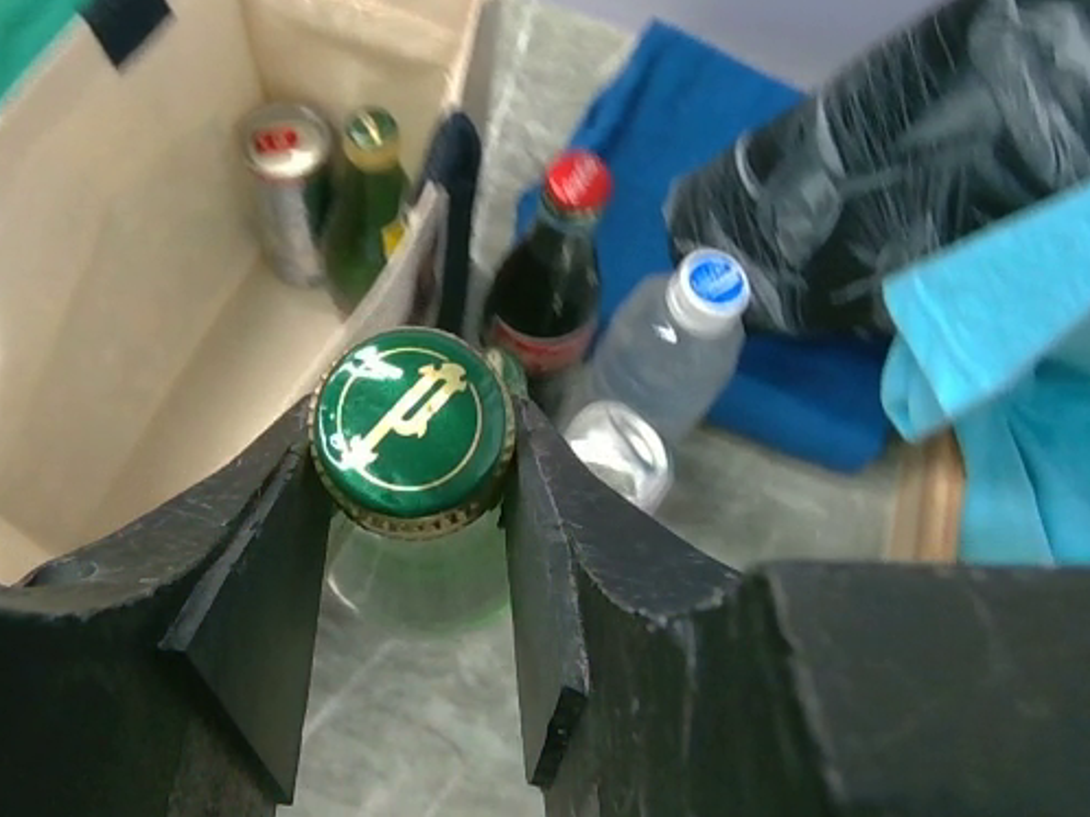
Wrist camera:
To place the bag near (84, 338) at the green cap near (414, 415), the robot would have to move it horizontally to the right in the image.
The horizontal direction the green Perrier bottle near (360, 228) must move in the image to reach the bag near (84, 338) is left.
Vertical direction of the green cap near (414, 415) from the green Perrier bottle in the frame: down
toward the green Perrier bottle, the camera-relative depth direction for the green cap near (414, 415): farther
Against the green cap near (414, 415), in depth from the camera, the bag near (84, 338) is farther.
